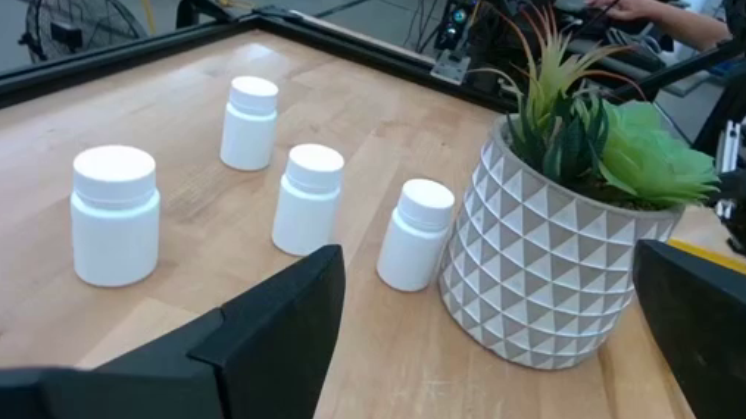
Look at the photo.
the white faceted pot near (534, 272) up/down offset (gripper frame): 9.1 cm down
the bottle near (116, 197) L-R distance from jaws: 17.4 cm left
L/R of the white faceted pot near (534, 272) w.r.t. gripper: right
the potted plant near (587, 181) lateral displacement: 6.9 cm right
viewer distance to the white faceted pot near (534, 272): 27.3 cm
depth reading for the bottle near (116, 197): 23.8 cm
